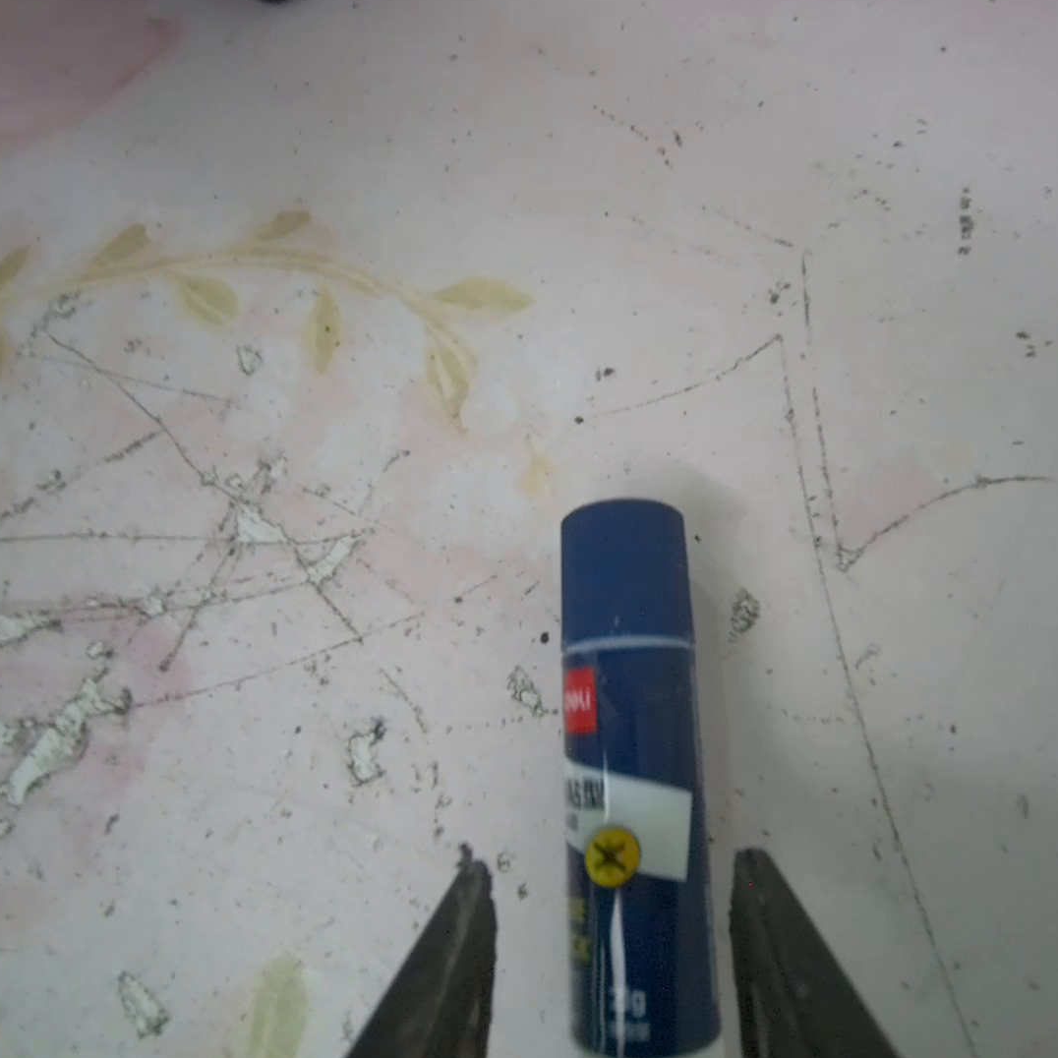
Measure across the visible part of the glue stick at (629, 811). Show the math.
Actual size: about 2.4 cm
Endpoints: (564, 817), (703, 805)
Size in the image = sqrt((703 - 564)^2 + (817 - 805)^2) = 140 px
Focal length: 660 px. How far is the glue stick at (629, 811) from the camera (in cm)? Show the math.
Depth = focal length * actual size / size in the image = 660 * 2.4 / 140 = 11.3 cm
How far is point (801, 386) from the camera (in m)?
0.159
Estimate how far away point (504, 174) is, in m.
0.197
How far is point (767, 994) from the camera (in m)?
0.083
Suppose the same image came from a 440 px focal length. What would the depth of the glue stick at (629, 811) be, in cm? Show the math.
Depth = focal length * actual size / size in the image = 440 * 2.4 / 140 = 7.5 cm
